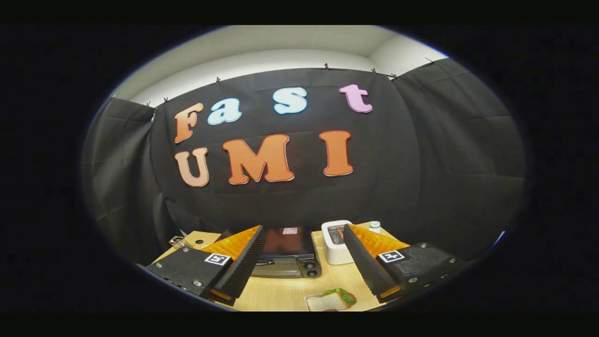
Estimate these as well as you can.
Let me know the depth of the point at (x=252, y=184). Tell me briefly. The estimated depth of the point at (x=252, y=184) from the camera is 77.4 cm.
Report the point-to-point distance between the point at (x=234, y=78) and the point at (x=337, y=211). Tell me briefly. The 3D distance between the point at (x=234, y=78) and the point at (x=337, y=211) comes to 109.6 cm.
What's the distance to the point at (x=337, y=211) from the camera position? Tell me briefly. Looking through the camera, the point at (x=337, y=211) is about 82.3 cm away.
